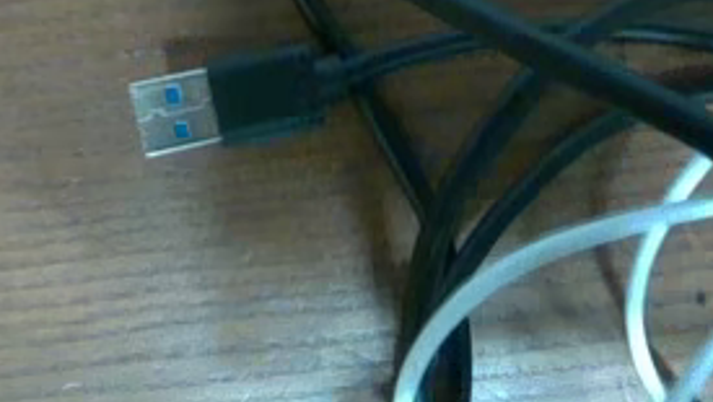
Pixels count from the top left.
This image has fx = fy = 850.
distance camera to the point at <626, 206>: 15.1 cm.
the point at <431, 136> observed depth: 15.1 cm.
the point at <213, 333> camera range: 15.5 cm.
